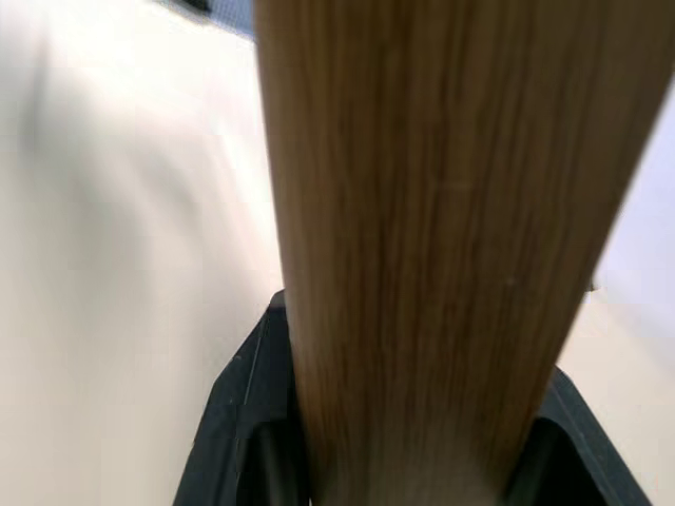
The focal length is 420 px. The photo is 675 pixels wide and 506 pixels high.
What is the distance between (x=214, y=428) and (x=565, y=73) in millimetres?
59

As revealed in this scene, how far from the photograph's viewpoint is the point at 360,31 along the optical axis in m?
0.036

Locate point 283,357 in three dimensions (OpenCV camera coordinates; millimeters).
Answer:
(-8, 17, 66)

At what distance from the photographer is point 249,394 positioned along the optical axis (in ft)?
0.198

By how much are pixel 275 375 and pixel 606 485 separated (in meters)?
0.047

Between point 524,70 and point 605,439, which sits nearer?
point 524,70

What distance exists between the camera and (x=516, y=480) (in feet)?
0.201

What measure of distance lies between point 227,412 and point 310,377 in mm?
14

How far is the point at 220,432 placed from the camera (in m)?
0.057

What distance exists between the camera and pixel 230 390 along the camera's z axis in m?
0.062

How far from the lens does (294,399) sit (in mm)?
60

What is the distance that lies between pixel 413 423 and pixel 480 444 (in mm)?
11

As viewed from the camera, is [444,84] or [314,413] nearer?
[444,84]

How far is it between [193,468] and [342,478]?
0.071 ft

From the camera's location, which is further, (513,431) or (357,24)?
(513,431)

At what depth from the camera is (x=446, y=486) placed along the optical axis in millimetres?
62

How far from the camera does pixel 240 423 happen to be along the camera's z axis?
57 millimetres

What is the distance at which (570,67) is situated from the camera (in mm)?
37

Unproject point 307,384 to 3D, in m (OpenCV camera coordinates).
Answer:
(-0.003, 0.018, 0.056)

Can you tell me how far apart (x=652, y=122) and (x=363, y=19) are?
30 millimetres

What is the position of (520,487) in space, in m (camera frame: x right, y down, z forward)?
(0.028, 0.035, 0.061)
